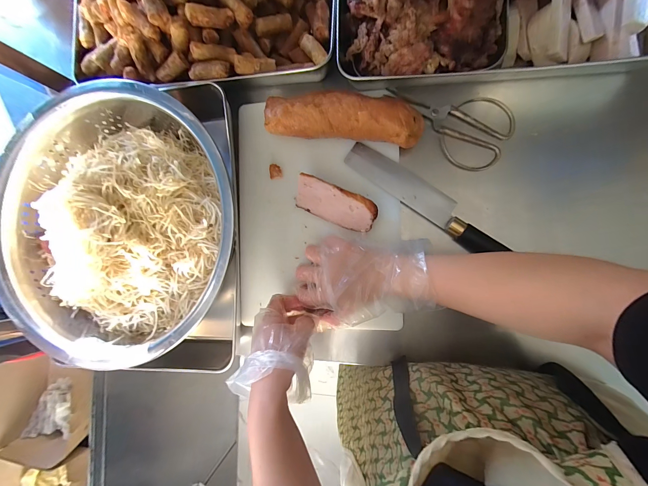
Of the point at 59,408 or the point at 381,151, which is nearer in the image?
the point at 381,151

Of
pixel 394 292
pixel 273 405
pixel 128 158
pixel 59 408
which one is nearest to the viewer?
pixel 273 405

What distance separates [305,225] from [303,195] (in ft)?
0.154

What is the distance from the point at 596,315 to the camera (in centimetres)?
22.6

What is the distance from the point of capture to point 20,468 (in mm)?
500

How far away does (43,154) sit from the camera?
428mm

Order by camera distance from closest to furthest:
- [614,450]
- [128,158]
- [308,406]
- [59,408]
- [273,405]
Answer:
1. [614,450]
2. [273,405]
3. [128,158]
4. [59,408]
5. [308,406]

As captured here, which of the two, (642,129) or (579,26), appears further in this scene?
(642,129)

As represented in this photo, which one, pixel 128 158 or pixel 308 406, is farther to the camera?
pixel 308 406

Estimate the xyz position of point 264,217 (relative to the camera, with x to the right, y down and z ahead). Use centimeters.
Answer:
(-9.5, -4.1, 45.8)

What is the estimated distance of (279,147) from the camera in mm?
449

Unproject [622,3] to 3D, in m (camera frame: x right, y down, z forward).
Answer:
(0.357, -0.287, 0.344)

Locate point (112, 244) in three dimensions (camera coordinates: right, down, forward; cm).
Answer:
(-27.4, 0.2, 37.2)

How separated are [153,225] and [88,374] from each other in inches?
12.66

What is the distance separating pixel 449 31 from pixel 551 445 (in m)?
0.429

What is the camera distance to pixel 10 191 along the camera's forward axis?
411mm

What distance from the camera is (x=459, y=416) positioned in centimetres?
27.1

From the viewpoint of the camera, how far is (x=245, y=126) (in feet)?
1.506

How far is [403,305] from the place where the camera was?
0.345 m

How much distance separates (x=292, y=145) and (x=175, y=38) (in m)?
0.200

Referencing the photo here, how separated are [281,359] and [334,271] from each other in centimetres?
12.0

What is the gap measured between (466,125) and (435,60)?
9.8cm

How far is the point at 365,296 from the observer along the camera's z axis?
0.360 metres
